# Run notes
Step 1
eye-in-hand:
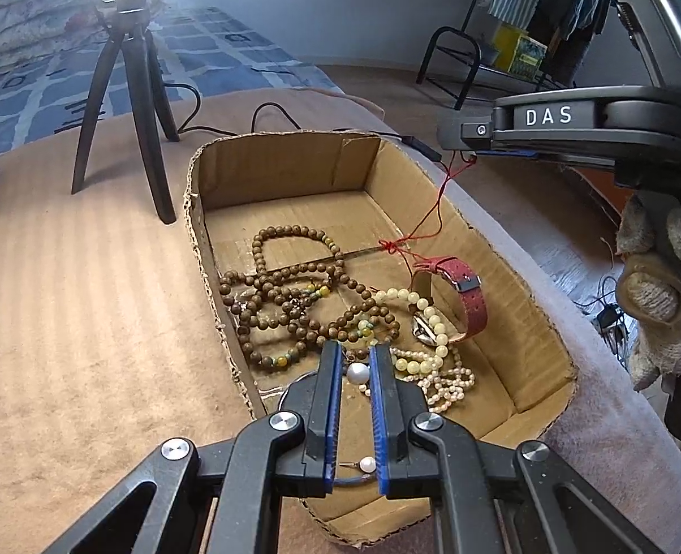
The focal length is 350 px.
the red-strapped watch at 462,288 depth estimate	7.6 inches
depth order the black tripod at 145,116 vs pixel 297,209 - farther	pixel 297,209
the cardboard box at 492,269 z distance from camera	8.8 inches
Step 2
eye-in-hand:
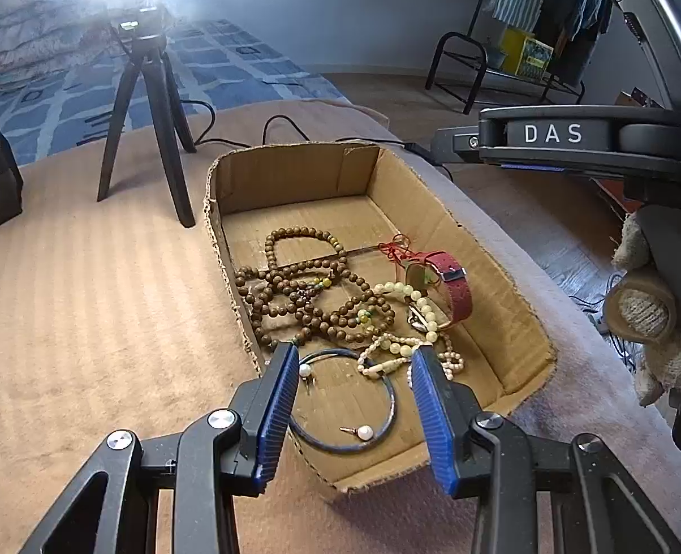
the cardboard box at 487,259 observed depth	9.5 inches
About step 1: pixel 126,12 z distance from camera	6.5 inches
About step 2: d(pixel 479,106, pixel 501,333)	72.7 inches
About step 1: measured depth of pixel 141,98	8.3 inches
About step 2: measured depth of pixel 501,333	9.3 inches
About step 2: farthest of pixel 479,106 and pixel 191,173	pixel 479,106
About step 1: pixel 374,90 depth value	56.9 inches
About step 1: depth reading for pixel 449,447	2.7 inches
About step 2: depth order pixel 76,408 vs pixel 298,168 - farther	pixel 298,168
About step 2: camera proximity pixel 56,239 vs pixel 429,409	pixel 429,409
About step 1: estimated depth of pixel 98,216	9.8 inches
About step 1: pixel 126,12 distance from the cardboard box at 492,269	13.1 inches
